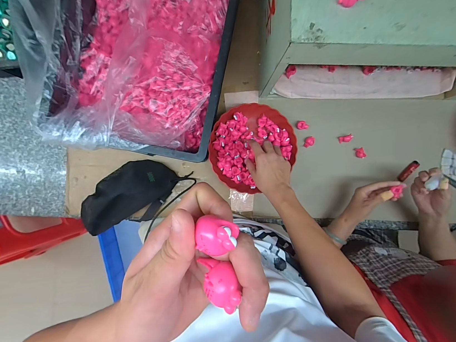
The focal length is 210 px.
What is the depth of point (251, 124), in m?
0.58
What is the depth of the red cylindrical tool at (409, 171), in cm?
64.4
